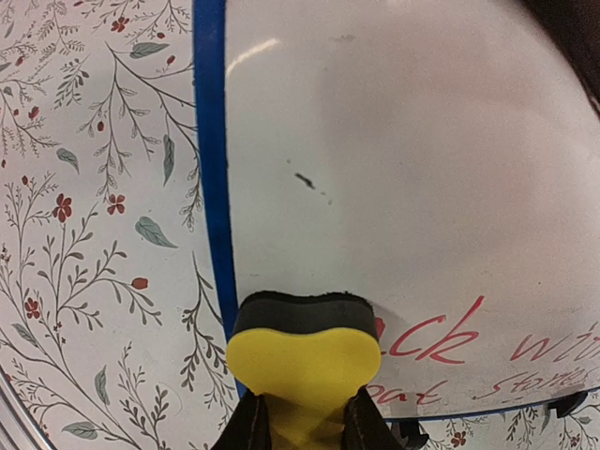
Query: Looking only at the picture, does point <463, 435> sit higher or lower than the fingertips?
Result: lower
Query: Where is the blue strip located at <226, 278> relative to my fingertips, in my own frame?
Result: left 2 centimeters, up 4 centimeters, forward 0 centimeters
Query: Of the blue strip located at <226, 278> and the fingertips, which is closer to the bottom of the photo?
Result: the fingertips
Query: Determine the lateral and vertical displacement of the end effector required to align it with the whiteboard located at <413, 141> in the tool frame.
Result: right 2 centimeters, up 8 centimeters
